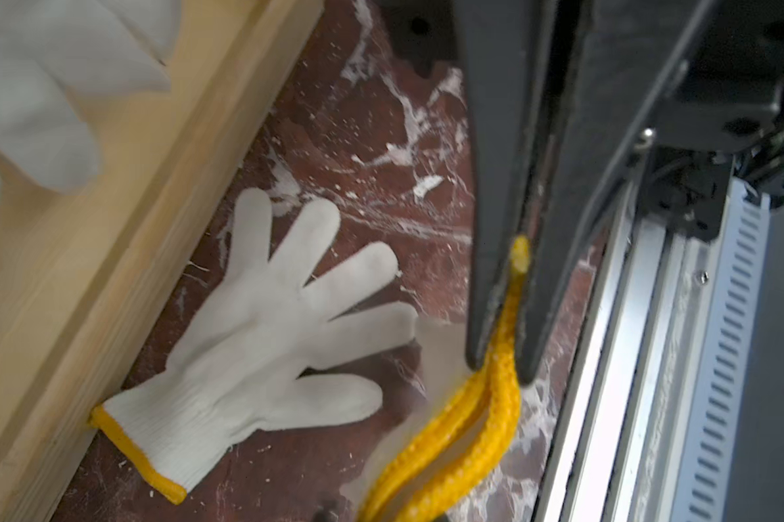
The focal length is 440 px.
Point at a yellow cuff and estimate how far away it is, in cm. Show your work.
Position in the image: (98, 420)
Endpoints: (92, 410), (182, 502)
Span in pixels = √((182 − 92)² + (502 − 410)²) = 129 px
Physical span ≈ 7.3 cm
Distance = focal length × physical span ÷ span in pixels = 440 × 7.3 ÷ 129 = 24.9 cm
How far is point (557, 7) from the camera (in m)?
0.080
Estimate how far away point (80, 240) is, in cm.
30.2
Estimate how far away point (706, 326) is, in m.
0.357
